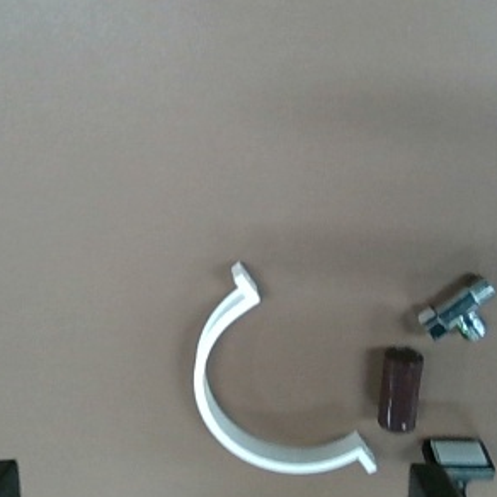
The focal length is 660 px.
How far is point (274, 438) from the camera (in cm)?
53.8
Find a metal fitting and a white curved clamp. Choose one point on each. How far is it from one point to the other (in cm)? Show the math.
Metal fitting: pixel (460, 312), depth: about 48.7 cm
White curved clamp: pixel (349, 448), depth: about 52.3 cm
Offset across the image: about 13.5 cm
Depth offset = 52.3 - 48.7 = 3.6 cm
Distance = sqrt(offset across the image^2 + depth offset^2) = sqrt(13.5^2 + 3.6^2) = 14.0 cm
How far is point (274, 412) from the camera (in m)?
0.531
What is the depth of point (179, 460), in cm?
54.3
